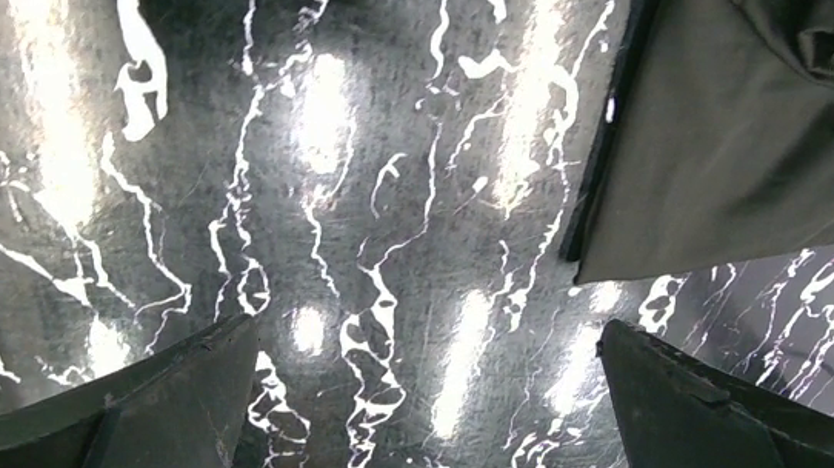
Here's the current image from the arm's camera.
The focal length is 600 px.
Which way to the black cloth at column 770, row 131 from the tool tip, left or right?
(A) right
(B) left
A
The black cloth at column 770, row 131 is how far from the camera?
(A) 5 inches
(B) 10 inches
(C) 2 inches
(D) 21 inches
B
